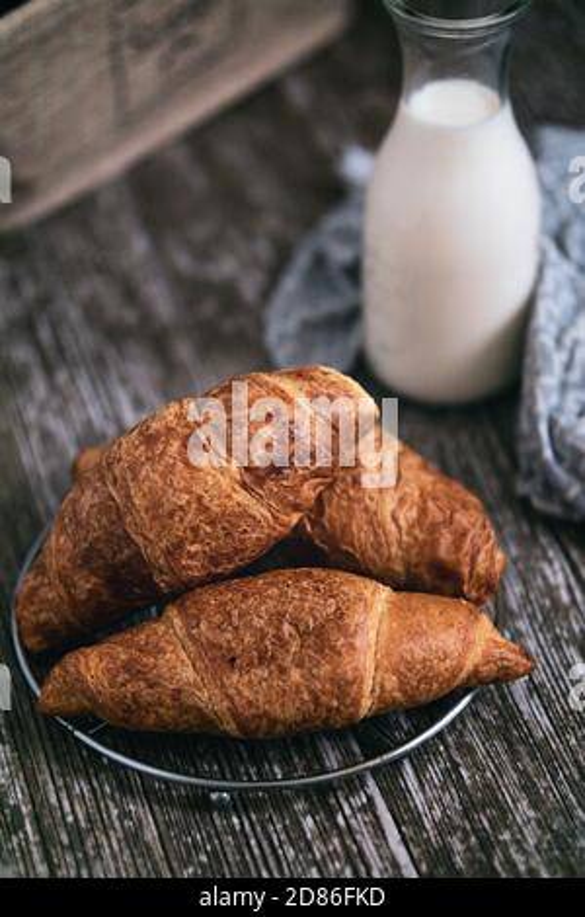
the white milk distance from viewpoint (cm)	75.4
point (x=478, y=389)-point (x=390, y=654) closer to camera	point (x=390, y=654)
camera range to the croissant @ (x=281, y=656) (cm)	63.1
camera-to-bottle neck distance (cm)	72.6
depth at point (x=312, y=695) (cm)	63.0
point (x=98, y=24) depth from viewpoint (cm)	83.9
